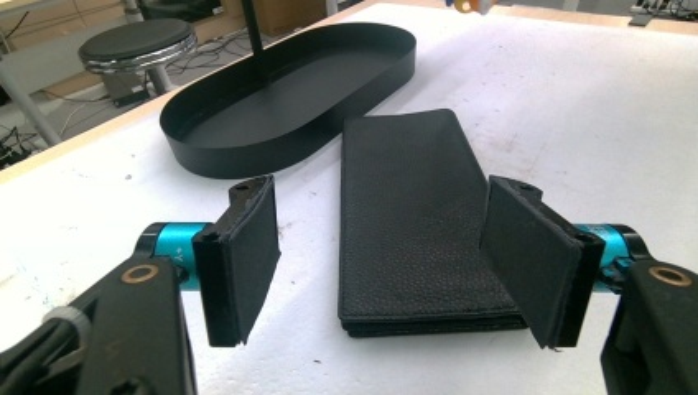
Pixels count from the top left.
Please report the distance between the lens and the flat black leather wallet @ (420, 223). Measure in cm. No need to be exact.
21 cm.

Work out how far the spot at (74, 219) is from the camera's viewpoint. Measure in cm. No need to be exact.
26 cm.

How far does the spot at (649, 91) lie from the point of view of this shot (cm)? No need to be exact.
33 cm.

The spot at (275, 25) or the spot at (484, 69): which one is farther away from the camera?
The spot at (275, 25).

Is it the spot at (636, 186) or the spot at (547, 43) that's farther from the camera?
The spot at (547, 43).

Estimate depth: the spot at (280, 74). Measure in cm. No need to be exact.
42 cm.

